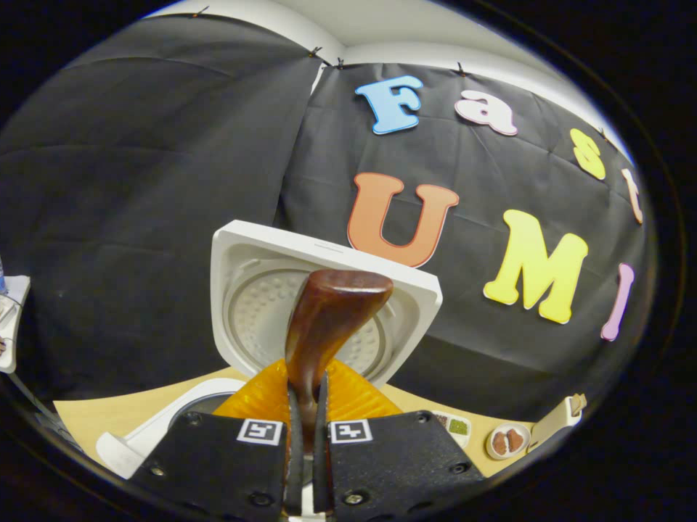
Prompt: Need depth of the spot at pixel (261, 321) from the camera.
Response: 0.232 meters

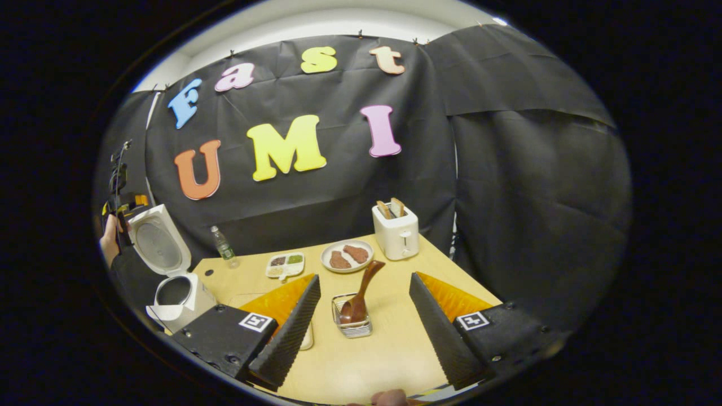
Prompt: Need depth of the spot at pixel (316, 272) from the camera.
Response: 0.584 meters

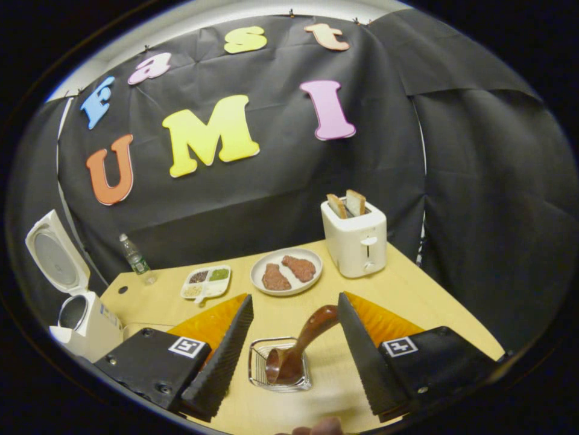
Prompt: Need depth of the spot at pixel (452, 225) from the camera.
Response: 0.605 meters

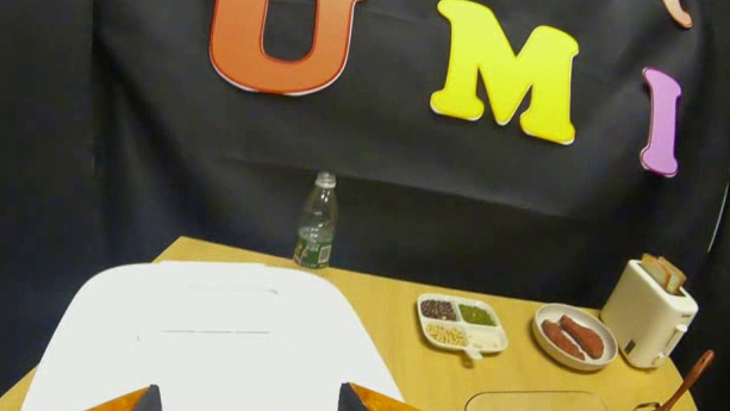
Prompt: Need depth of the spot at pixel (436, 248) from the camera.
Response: 0.756 meters

